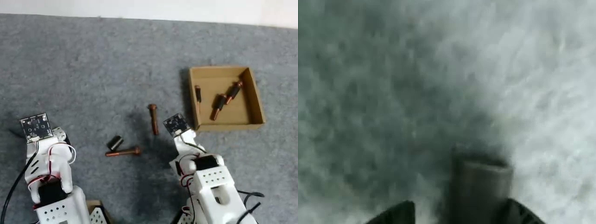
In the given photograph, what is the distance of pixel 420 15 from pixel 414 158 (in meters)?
0.044

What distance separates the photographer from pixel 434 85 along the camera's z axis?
122 mm

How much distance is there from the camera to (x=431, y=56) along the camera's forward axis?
122mm

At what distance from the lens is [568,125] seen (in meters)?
0.125

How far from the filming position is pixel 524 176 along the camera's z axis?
4.91 inches

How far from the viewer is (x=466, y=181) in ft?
0.375

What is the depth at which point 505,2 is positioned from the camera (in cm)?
12.2

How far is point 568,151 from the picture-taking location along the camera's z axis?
12.5 cm

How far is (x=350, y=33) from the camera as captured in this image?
12.0 cm

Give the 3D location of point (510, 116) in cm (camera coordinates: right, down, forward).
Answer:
(2.0, 0.1, 12.4)

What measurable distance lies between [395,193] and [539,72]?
0.060 meters

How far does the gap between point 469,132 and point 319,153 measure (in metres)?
0.047

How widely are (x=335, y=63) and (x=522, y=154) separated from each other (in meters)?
0.065

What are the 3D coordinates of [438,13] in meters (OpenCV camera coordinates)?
(-0.003, -0.030, 0.121)

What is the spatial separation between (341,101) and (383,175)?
0.026m

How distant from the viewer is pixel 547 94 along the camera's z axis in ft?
0.407

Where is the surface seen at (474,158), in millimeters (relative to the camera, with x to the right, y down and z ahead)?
(9, 15, 123)

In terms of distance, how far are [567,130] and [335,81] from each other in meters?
0.074
